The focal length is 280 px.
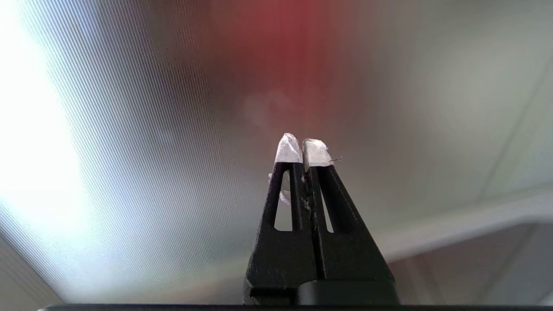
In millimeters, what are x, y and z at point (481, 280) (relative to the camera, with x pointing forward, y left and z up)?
(441, -327, -200)

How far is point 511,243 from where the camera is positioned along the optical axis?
1.268ft

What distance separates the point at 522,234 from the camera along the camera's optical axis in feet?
1.232

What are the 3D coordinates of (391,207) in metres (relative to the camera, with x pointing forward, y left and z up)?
(0.347, -0.143, -0.063)

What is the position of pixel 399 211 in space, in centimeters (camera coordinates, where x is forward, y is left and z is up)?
(35.3, -15.6, -7.0)

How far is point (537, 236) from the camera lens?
0.376m

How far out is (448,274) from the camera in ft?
1.410

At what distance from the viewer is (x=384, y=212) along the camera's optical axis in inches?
13.82

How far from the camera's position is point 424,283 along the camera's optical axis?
43.9cm

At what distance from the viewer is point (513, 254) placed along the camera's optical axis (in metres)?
0.398

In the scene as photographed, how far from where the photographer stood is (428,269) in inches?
16.61

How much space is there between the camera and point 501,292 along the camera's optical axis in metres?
0.456
